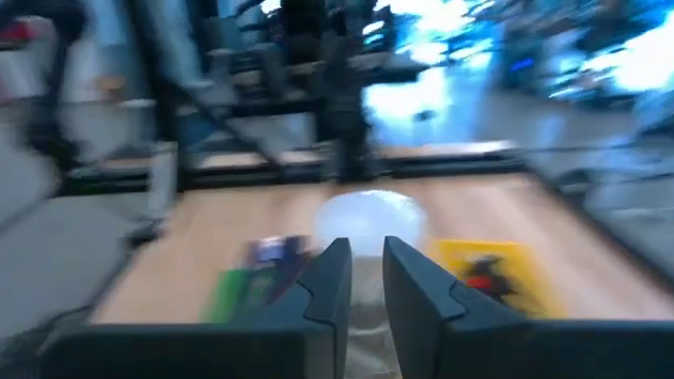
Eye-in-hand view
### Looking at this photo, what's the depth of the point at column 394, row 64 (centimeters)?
41.2

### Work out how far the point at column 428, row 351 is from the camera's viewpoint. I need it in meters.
0.068

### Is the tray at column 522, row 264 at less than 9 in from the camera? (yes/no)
No

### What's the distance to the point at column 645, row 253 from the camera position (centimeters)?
46.7

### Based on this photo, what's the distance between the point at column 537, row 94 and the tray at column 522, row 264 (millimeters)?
4346

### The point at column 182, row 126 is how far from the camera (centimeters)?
65.7

